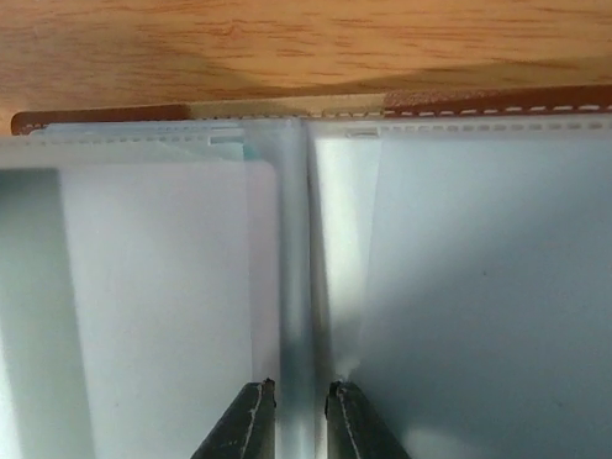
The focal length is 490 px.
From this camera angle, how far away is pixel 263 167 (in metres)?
0.087

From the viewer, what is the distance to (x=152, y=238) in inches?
3.89

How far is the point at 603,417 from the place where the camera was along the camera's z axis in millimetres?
73

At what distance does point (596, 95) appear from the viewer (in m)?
0.068

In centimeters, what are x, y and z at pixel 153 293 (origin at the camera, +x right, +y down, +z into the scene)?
(-3.2, 1.4, 10.2)

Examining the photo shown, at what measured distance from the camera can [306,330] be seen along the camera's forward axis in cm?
9.2

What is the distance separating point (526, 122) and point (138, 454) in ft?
0.362

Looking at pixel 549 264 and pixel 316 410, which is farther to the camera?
pixel 316 410

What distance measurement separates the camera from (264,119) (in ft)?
0.285

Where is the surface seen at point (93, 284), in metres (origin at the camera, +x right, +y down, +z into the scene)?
(-0.048, 0.012, 0.108)

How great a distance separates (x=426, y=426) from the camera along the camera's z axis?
3.37 inches

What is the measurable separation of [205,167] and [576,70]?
6.2cm

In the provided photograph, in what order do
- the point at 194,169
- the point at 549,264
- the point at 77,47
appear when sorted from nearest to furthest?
the point at 549,264 < the point at 194,169 < the point at 77,47

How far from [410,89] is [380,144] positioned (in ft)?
0.040

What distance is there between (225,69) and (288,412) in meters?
0.070

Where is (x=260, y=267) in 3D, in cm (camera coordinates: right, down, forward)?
(-0.9, 0.7, 9.1)

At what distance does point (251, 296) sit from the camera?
9.4 centimetres

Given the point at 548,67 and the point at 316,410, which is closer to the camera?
the point at 548,67

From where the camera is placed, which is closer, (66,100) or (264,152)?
(264,152)

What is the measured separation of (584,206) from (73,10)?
0.377 feet

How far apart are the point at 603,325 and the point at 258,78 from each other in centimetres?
7.2

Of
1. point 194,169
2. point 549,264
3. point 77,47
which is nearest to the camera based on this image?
point 549,264

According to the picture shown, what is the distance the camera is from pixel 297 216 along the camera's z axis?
8.7 cm
